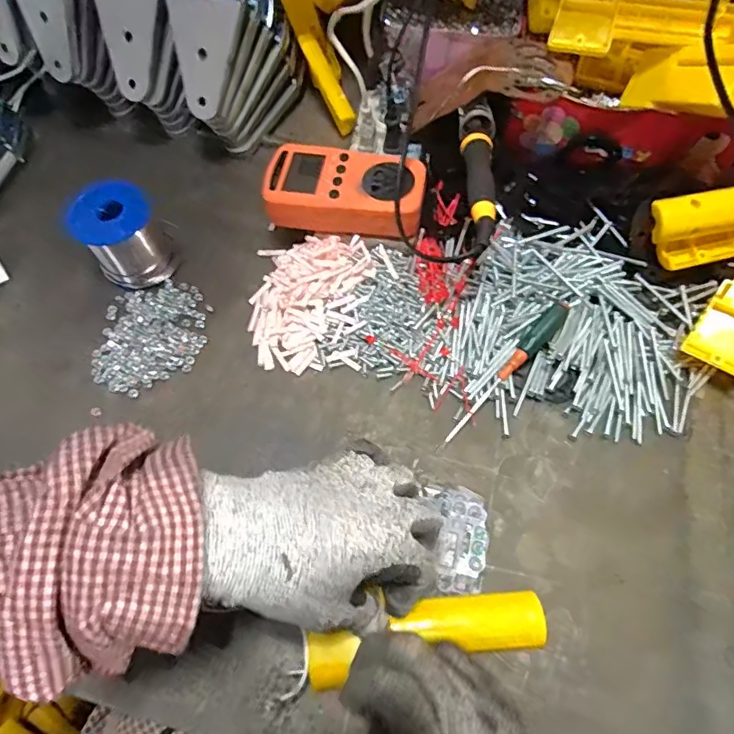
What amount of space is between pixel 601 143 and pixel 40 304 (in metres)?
0.51

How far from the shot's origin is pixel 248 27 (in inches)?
16.96

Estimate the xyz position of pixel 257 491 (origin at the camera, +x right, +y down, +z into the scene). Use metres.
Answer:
(-0.052, 0.060, 0.241)

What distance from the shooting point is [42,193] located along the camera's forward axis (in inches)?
20.04

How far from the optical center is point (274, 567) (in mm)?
222

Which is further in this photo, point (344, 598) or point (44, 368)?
point (44, 368)

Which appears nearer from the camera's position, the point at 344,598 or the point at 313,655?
the point at 344,598

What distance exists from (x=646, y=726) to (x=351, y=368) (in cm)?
29.5

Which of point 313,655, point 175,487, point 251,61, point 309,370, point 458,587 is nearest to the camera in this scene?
point 175,487

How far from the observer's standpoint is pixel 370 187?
1.317 ft

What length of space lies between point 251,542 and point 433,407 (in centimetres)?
20.1

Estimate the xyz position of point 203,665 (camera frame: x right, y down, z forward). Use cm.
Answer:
(-10.2, 18.7, 31.4)

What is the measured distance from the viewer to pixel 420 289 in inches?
16.24

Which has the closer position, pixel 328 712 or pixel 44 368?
pixel 328 712

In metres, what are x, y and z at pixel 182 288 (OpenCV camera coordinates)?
(-0.161, -0.068, 0.439)

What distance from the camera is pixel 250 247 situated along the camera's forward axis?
457 mm

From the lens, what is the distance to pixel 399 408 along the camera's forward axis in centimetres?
39.0

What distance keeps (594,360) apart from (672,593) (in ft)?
0.54

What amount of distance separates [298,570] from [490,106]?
417 millimetres

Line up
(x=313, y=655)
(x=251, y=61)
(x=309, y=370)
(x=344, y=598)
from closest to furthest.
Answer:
(x=344, y=598) → (x=313, y=655) → (x=309, y=370) → (x=251, y=61)

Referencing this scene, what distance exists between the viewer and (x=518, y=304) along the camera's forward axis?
401mm

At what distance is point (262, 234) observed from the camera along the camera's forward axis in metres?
0.46

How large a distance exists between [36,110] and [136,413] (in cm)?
41.3
